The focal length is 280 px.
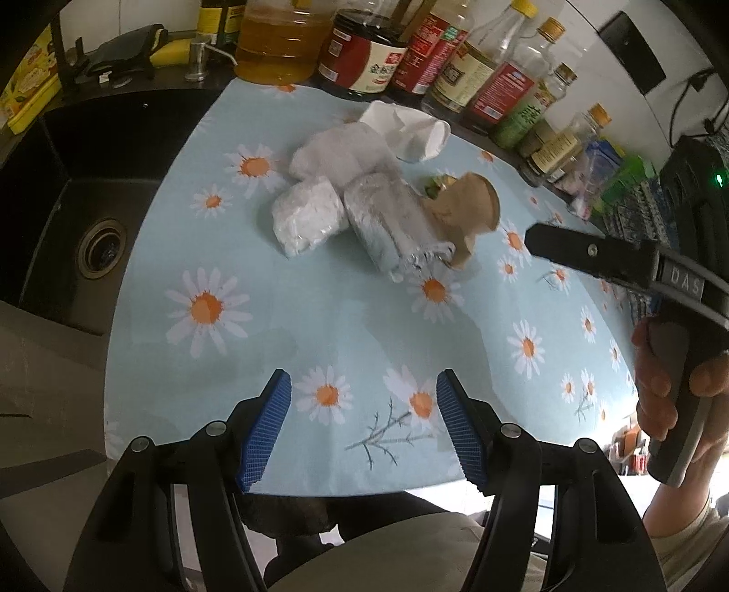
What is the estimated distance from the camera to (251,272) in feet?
0.630

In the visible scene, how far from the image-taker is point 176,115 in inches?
9.83

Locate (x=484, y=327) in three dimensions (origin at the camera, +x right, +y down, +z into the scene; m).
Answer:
(0.113, 0.022, 0.253)

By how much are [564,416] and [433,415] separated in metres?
0.207

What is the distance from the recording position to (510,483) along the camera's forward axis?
0.174 ft

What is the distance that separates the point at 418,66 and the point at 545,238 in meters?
0.316

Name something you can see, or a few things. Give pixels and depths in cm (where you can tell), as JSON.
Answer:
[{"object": "foil-wrapped roll", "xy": [387, 223], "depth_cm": 18.3}, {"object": "crushed brown paper cup", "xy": [465, 205], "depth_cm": 18.6}, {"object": "black sink", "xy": [69, 205]}, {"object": "crumpled white tissue", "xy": [337, 150], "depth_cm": 19.8}, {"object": "squashed white paper cup", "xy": [419, 135], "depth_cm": 24.4}, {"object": "daisy-print tablecloth", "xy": [228, 255], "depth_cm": 18.9}]

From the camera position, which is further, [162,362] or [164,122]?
[164,122]

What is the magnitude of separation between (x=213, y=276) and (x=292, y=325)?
0.069m

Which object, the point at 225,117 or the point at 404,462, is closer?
the point at 404,462

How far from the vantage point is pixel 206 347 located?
0.166 meters

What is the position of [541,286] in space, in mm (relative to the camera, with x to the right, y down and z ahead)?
(224, -23, 310)

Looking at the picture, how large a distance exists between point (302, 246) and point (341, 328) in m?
0.067

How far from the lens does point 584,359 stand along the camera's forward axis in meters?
0.313

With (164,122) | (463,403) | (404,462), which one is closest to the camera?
(463,403)

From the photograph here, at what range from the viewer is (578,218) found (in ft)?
1.466

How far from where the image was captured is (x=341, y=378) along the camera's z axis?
0.633 feet

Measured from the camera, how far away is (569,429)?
10.44 inches
